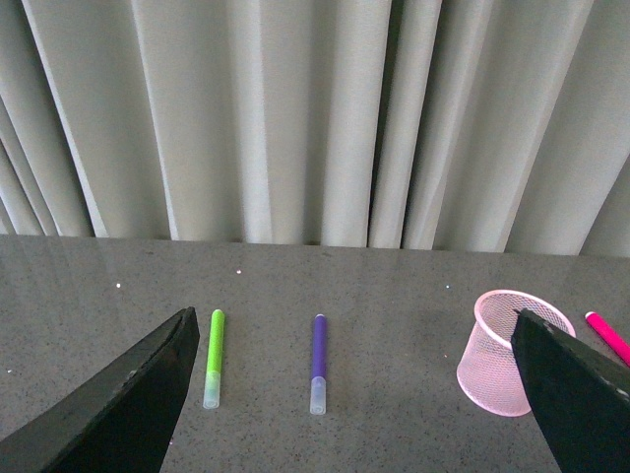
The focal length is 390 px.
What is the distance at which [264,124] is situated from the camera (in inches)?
21.33

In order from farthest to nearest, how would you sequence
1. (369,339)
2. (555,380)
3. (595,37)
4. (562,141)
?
(562,141), (595,37), (369,339), (555,380)

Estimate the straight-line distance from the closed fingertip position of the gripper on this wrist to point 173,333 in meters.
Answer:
0.04

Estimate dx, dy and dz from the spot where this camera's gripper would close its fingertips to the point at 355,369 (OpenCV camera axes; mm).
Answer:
(37, 122, 342)

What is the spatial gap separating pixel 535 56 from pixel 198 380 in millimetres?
582

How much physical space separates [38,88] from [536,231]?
804mm

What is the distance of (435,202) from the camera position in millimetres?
619

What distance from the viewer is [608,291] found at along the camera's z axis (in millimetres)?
598

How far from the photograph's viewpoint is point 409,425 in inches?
15.22

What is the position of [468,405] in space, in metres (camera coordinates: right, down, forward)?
(0.161, 0.171, 0.409)

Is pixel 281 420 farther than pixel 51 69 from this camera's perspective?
No

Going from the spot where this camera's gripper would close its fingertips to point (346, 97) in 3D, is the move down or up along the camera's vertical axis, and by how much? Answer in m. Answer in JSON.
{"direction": "up", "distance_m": 0.220}

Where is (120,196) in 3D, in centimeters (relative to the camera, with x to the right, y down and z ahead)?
(-31.2, -7.4, 62.8)

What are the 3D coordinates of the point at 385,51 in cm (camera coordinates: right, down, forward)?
(9.2, -24.7, 50.7)

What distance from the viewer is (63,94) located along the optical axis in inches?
20.17

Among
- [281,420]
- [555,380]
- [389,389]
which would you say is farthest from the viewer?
[389,389]

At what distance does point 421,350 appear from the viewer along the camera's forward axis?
473 mm

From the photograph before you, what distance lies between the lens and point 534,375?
0.298ft

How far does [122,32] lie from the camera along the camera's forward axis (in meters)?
0.52

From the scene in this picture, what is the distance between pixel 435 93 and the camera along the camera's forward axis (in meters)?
0.54

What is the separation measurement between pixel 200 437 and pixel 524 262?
0.56m

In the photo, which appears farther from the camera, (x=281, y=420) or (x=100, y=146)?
(x=100, y=146)

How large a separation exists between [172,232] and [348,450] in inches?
17.69

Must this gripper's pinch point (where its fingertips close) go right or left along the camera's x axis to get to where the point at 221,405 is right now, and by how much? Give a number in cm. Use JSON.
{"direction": "left", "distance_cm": 10.2}

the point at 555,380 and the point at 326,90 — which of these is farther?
the point at 326,90

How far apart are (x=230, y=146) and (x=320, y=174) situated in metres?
0.15

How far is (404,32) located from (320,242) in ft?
1.17
